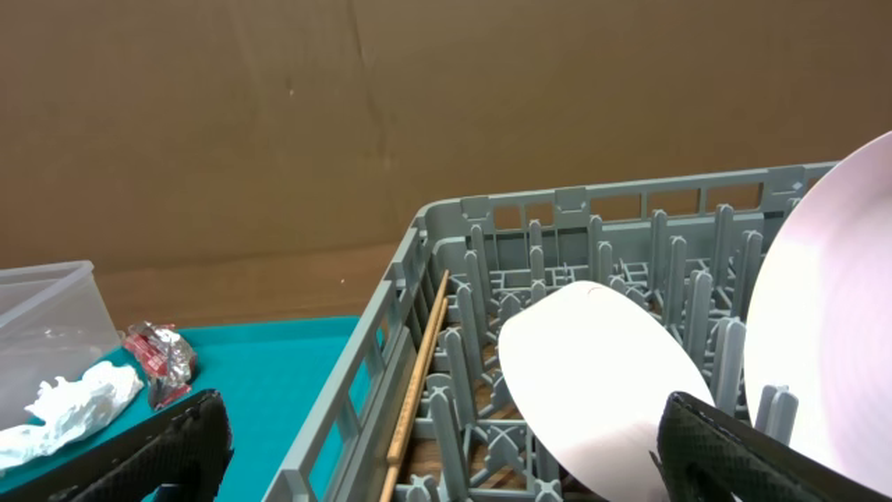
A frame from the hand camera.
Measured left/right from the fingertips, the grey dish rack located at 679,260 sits nineteen centimetres to the right.
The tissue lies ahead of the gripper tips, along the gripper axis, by twenty centimetres.
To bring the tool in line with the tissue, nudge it left.
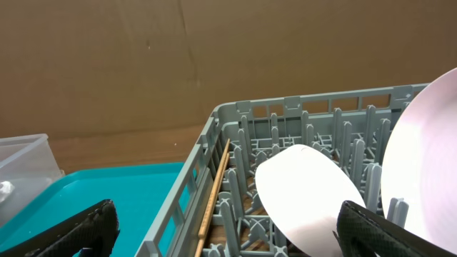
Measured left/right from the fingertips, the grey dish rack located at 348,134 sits nineteen centimetres to the right.
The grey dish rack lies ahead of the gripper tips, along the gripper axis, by twenty-five centimetres.
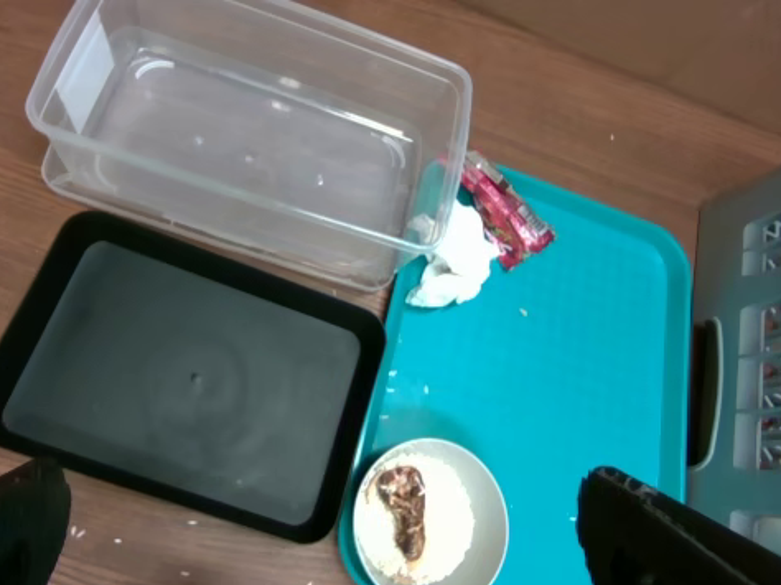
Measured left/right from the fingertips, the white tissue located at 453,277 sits eleven centimetres to the right.
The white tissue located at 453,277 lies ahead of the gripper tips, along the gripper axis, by thirty-six centimetres.
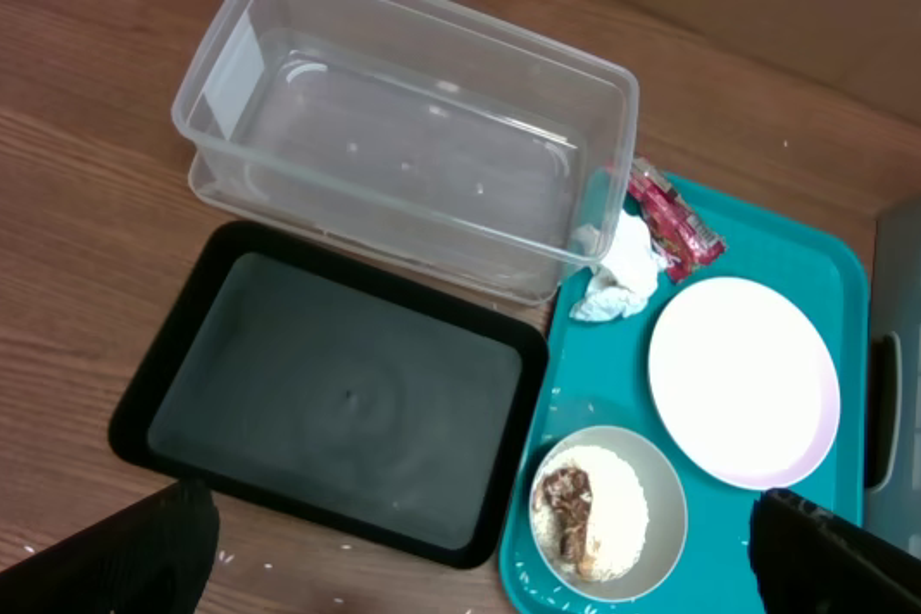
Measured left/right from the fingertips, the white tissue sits twelve centimetres to the right.
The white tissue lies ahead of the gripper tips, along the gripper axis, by thirty-seven centimetres.
